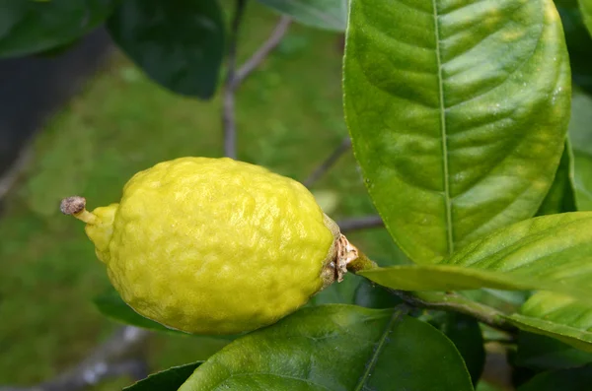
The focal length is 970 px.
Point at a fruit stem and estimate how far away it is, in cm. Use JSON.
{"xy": [351, 258], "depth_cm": 33.2}
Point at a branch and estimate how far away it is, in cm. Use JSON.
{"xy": [456, 306], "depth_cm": 35.3}
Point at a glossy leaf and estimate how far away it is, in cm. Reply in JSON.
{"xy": [132, 316], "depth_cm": 42.2}
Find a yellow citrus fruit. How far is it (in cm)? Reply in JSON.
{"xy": [212, 244], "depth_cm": 30.4}
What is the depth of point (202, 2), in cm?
56.5
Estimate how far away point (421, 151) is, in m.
0.36
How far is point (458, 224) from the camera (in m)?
0.36
